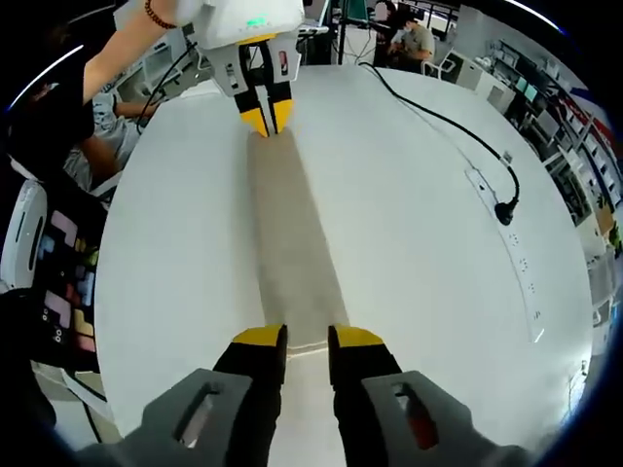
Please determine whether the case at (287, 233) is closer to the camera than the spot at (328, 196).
Yes
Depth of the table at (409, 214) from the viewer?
8.0 inches
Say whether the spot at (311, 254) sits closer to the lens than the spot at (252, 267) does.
Yes
